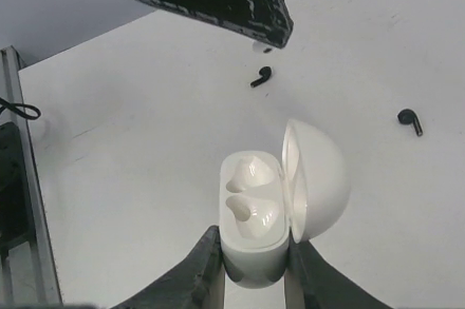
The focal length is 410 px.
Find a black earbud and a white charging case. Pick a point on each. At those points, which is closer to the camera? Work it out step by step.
Black earbud: pixel (408, 116), depth: about 40.5 cm
White charging case: pixel (270, 199), depth: about 12.4 cm
Depths: 12.4 < 40.5
Closer: white charging case
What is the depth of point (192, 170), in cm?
42.5
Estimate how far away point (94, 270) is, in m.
0.372
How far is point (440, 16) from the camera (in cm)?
50.7
